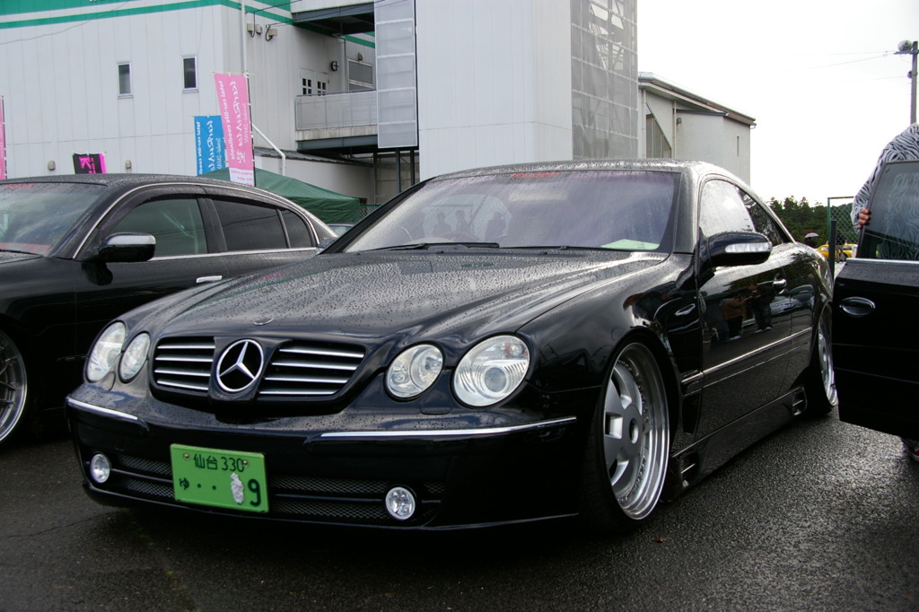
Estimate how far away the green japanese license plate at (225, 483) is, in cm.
303.7
